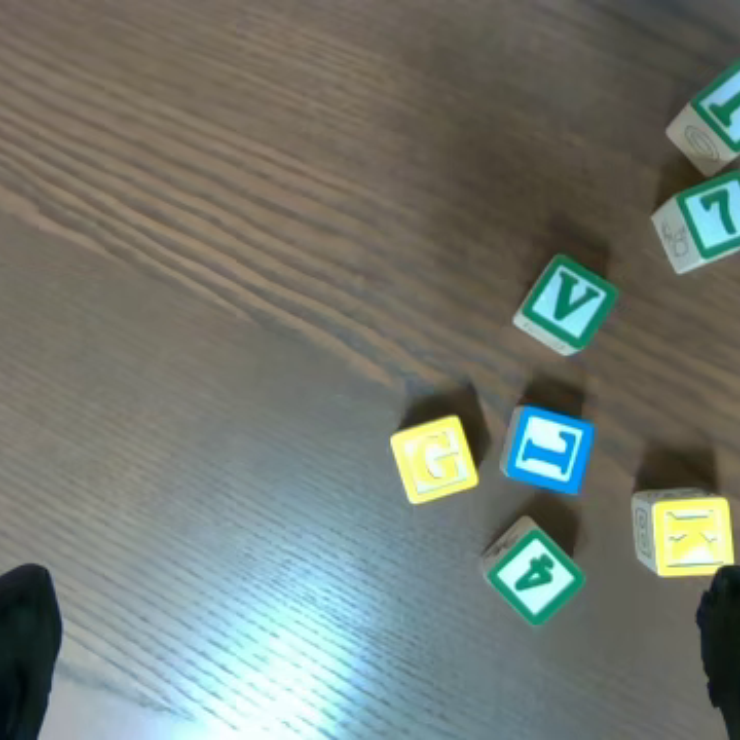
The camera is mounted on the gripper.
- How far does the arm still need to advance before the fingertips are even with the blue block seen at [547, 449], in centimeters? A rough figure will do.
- About 16 centimeters
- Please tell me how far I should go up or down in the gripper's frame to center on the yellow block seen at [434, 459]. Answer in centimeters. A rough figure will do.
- Down 8 centimeters
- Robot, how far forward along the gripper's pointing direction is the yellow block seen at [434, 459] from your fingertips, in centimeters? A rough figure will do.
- About 16 centimeters
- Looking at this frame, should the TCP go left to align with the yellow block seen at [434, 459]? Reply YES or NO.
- NO
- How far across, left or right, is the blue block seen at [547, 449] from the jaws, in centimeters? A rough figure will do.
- Right 7 centimeters
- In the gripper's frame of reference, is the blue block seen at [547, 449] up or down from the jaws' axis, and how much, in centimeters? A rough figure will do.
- Down 8 centimeters
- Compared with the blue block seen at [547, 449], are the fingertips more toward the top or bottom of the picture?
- Bottom
